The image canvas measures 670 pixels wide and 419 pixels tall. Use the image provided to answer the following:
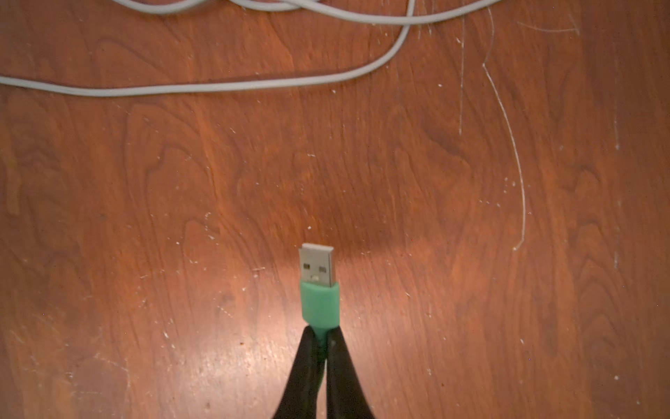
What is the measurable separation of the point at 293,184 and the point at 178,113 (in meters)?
0.082

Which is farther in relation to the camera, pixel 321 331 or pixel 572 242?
pixel 572 242

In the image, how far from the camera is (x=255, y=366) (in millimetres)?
152

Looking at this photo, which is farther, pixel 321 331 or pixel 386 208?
pixel 386 208

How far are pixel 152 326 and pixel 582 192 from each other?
29.3 centimetres

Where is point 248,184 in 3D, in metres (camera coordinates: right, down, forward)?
(-0.046, -0.011, 0.149)

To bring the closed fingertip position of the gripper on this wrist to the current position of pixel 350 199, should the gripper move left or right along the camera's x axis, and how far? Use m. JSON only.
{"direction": "right", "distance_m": 0.020}

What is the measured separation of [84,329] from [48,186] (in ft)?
0.283

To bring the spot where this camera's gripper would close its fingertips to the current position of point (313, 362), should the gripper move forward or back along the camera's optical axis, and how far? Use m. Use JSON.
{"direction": "back", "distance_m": 0.024}

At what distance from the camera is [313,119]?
0.149 m

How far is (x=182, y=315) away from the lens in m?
0.150

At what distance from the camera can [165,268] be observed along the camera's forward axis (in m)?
0.149

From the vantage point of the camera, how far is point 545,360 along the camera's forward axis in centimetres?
16.0

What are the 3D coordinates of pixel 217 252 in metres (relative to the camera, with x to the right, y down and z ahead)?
(-0.066, 0.028, 0.149)

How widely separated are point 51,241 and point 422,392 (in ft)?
0.833

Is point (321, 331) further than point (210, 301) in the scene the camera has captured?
No

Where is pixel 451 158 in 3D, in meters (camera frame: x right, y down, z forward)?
(0.085, -0.028, 0.153)

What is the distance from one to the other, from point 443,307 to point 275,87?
17.2cm

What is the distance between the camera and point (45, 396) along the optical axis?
0.486 feet

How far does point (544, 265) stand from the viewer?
0.518 ft

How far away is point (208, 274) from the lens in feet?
0.491

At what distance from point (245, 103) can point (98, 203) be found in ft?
0.354

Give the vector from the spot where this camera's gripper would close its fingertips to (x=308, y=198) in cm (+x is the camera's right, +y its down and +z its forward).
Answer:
(-0.7, -5.4, 5.6)

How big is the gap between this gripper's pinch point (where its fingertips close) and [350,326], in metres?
0.067

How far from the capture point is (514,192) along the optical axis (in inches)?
6.12
